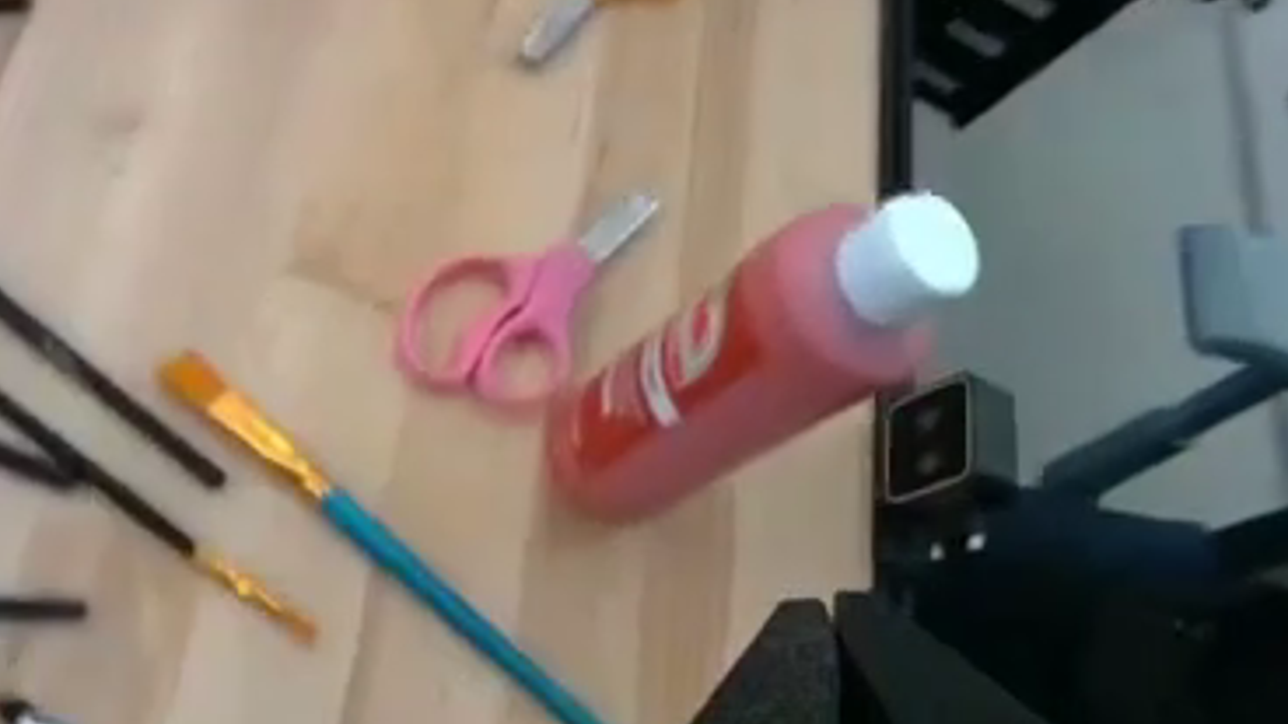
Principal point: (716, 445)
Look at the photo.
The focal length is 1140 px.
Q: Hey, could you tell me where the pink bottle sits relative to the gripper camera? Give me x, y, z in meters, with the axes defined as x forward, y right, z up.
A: [0.275, 0.021, 0.027]
